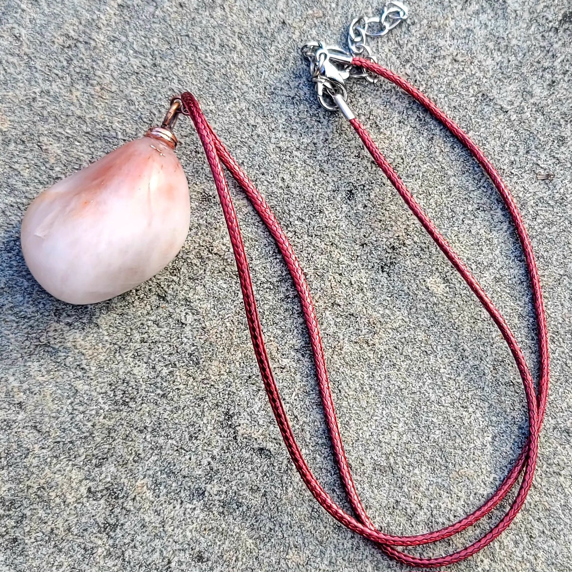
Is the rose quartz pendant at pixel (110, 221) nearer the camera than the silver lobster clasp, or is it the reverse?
rose quartz pendant
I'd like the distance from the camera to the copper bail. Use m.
0.148
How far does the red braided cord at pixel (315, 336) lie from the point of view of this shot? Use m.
0.154
